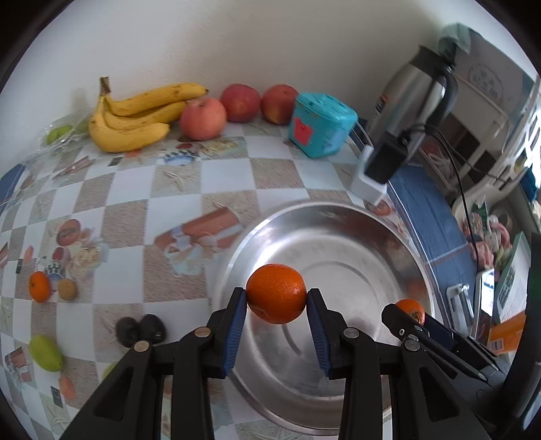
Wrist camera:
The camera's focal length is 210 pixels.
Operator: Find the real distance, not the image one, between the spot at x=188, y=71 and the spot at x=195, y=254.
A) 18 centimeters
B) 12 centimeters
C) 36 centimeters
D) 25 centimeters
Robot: C
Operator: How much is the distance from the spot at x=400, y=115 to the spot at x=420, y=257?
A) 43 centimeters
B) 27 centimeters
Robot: B
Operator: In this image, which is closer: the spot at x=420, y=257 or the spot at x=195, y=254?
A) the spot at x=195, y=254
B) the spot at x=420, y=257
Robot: A
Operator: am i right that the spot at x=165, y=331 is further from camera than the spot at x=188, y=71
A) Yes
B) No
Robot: B
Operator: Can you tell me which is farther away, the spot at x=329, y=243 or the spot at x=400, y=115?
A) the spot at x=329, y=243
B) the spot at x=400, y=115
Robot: B
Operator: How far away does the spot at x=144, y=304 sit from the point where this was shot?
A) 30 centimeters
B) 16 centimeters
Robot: B
